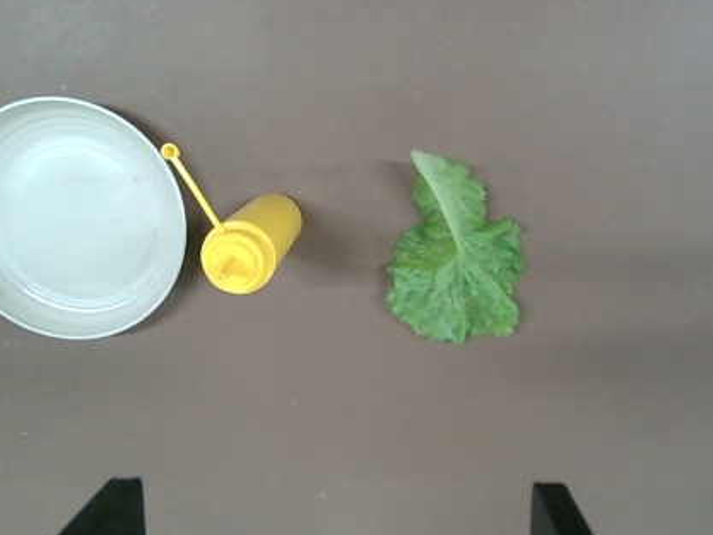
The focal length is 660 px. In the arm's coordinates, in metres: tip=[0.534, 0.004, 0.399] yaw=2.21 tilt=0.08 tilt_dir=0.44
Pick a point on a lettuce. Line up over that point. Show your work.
Lettuce: pixel (459, 260)
Where the gripper would land: (376, 236)
Gap right in the picture ~ 0.067 m
Gap up in the picture ~ -0.017 m
Picture right, in the arm's axes = (cos(yaw), sin(yaw)) = (cos(2.21), sin(2.21)) = (-0.597, 0.803)
Picture up, in the arm's axes = (-sin(yaw), cos(yaw)) = (-0.803, -0.597)
Move = gap right * picture right + gap up * picture up = 0.067 * (-0.597, 0.803) + (-0.017) * (-0.803, -0.597) = (-0.026, 0.064) m
Goal = tip + move = (0.534, 0.004) + (-0.026, 0.064) = (0.508, 0.068) m
Length of the move = sqrt((-0.026)**2 + 0.064**2) = 0.069 m
Lined up to begin with (within 0.02 m)? 0.069 >= 0.02, so no
